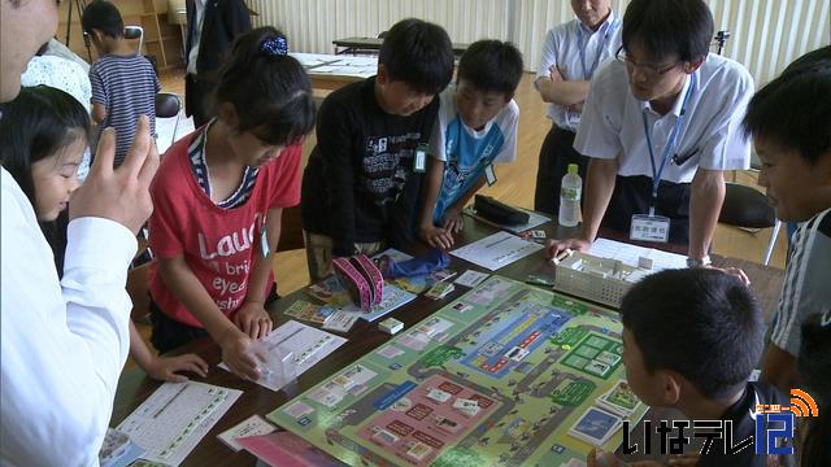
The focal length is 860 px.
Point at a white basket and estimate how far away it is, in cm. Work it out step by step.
Position in the image: (596, 278)
Edge pixels: (555, 273), (639, 279)
Size in the image = sqrt((639 - 555)**2 + (279 - 273)**2) = 84 px
Physical size ~ 22.1 cm
Depth = focal length * physical size / size in the image = 860 * 22.1 / 84 = 226.3 cm
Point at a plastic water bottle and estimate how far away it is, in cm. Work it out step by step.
Position in the image: (570, 197)
Edge pixels: (568, 226), (573, 164)
Size in the image = sqrt((573 - 568)**2 + (226 - 164)**2) = 62 px
Physical size ~ 19.9 cm
Depth = focal length * physical size / size in the image = 860 * 19.9 / 62 = 276.0 cm
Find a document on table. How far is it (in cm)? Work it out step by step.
Position in the image: (299, 347)
Edge pixels: (220, 366), (344, 339)
Size in the image = sqrt((344 - 220)**2 + (366 - 339)**2) = 127 px
Physical size ~ 30.4 cm
Depth = focal length * physical size / size in the image = 860 * 30.4 / 127 = 205.9 cm
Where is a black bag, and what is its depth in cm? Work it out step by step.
Position in the image: (499, 212)
Edge pixels: (474, 203), (527, 222)
Size in the image = sqrt((527 - 474)**2 + (222 - 203)**2) = 56 px
Physical size ~ 18.1 cm
Depth = focal length * physical size / size in the image = 860 * 18.1 / 56 = 278.0 cm
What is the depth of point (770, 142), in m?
1.903
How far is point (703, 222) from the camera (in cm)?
250.2
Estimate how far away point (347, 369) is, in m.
1.970
